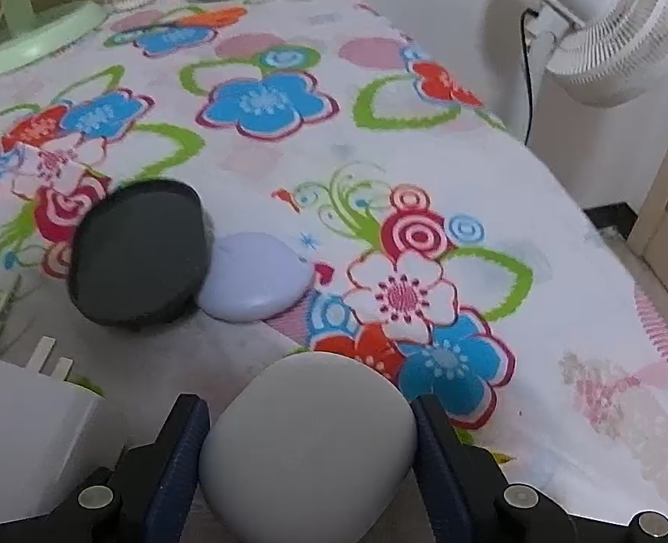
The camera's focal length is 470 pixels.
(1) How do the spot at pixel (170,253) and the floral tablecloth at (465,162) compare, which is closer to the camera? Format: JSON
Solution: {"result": "spot at pixel (170,253)"}
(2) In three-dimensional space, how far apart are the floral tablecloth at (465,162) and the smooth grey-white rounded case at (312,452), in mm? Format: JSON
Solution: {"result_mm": 164}
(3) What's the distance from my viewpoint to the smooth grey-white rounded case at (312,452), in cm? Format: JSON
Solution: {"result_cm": 10.0}
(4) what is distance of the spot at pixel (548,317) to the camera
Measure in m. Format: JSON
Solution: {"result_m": 0.157}
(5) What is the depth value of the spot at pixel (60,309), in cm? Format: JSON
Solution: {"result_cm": 16.4}
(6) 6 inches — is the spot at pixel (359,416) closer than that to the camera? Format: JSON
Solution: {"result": true}
